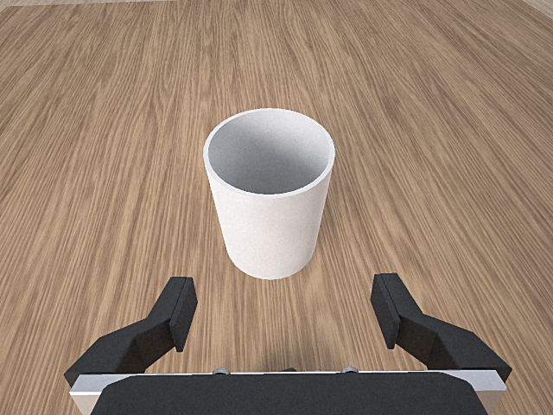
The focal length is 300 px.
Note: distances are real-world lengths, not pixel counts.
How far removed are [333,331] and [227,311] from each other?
0.086m

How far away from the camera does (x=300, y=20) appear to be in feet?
1.908

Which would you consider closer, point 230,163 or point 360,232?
point 230,163

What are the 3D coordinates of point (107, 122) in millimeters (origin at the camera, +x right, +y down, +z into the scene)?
(-219, -110, 392)

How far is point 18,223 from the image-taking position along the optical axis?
29.7 cm

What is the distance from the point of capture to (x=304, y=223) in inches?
8.15

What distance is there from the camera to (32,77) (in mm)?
456

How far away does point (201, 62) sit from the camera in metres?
0.484

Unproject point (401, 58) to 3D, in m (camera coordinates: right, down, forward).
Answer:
(0.205, -0.244, 0.496)

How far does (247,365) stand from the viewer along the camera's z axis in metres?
0.223

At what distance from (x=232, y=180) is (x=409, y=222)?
0.179m

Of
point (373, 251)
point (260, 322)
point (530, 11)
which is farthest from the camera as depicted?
point (530, 11)

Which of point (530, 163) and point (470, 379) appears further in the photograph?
point (530, 163)

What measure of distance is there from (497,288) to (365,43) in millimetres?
444

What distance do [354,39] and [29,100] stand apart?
517mm

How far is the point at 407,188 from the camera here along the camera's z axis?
12.86 inches

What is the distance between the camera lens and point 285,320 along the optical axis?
0.796 ft

